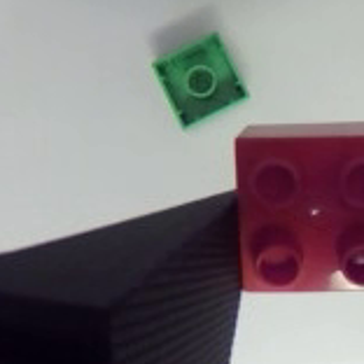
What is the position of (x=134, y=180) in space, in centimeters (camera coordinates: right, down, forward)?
(-2.2, 0.0, 24.6)

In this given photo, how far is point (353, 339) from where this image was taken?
0.240m

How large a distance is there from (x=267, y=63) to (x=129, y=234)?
17.3 centimetres

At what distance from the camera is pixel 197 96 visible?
0.228m

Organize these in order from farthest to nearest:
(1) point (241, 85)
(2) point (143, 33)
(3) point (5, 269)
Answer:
1. (2) point (143, 33)
2. (1) point (241, 85)
3. (3) point (5, 269)

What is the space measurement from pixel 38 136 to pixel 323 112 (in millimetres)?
135

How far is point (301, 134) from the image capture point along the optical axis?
0.103 m

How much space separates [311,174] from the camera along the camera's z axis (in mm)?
103

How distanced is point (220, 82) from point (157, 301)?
0.567 feet

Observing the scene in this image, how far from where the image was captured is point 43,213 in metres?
0.252

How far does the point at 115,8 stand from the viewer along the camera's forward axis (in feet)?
0.798

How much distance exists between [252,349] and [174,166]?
3.67 inches

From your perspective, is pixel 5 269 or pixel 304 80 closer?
pixel 5 269

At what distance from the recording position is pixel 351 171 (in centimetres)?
10.1

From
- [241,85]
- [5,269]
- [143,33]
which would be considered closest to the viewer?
[5,269]

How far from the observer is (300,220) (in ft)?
0.348

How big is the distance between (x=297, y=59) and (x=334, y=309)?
119 millimetres

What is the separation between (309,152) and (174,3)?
0.161m

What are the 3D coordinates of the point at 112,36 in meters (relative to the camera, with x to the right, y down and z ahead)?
(-0.034, -0.067, 0.244)

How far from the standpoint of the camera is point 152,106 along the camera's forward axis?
0.798ft

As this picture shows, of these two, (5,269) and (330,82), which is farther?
(330,82)

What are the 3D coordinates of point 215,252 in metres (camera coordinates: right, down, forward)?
(0.006, 0.012, 0.093)
